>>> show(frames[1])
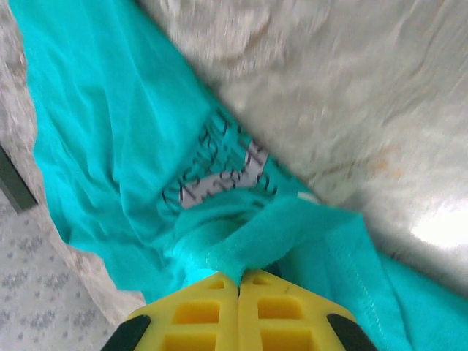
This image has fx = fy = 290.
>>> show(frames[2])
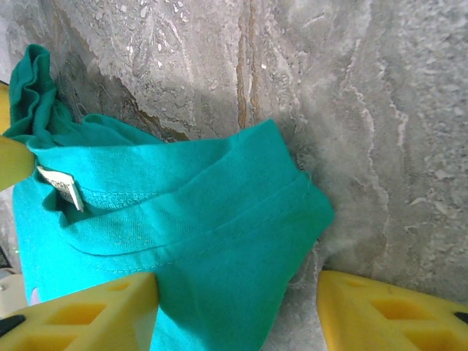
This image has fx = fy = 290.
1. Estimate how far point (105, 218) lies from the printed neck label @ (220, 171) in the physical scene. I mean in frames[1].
16.3 centimetres
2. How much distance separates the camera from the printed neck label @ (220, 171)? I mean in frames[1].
17.8 centimetres
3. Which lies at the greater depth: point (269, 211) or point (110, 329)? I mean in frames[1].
point (110, 329)
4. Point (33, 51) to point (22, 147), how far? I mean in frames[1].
27.2 centimetres
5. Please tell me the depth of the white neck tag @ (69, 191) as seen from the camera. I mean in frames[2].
11.7 centimetres
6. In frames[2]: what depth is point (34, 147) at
13.4 centimetres
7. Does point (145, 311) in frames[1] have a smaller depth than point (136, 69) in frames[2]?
yep
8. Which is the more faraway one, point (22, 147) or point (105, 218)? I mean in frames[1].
point (22, 147)
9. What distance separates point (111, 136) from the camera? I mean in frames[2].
12.9 centimetres
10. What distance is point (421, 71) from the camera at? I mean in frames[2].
6.8 centimetres
